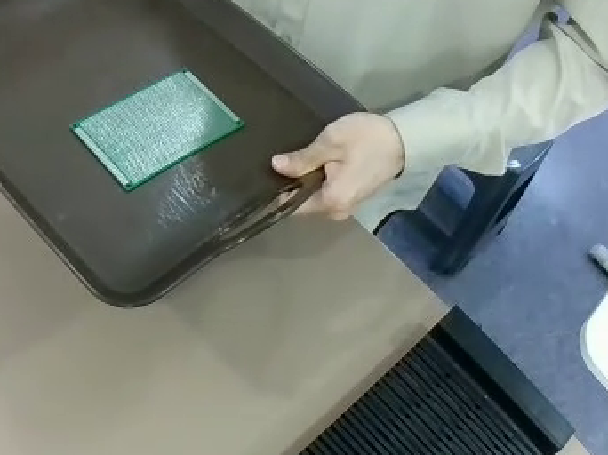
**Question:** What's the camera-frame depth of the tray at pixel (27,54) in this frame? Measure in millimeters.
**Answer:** 543 millimetres

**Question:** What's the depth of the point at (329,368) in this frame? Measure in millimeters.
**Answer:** 618 millimetres

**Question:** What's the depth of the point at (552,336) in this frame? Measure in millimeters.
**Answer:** 1738 millimetres

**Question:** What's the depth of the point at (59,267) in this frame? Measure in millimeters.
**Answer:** 615 millimetres

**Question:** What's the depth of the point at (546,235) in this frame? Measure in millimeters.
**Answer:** 1930 millimetres

